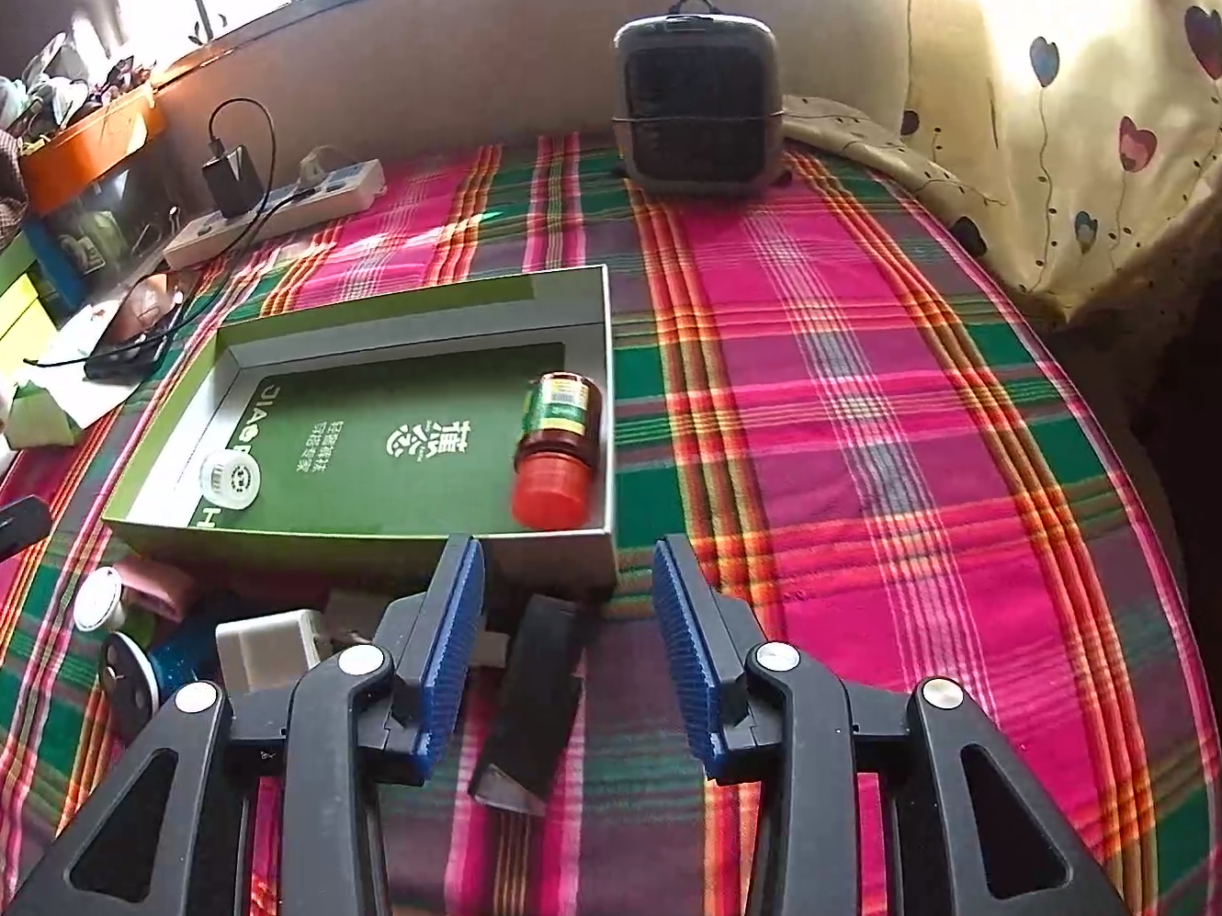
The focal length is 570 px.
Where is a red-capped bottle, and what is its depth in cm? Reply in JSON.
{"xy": [558, 452], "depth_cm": 20.1}
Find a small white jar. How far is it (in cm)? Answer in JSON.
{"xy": [231, 480], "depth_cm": 22.9}
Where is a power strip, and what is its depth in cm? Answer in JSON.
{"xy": [273, 211], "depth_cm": 47.2}
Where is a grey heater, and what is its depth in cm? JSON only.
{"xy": [695, 101], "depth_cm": 33.4}
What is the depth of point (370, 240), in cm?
42.6
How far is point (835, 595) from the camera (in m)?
0.17
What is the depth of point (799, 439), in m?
0.22
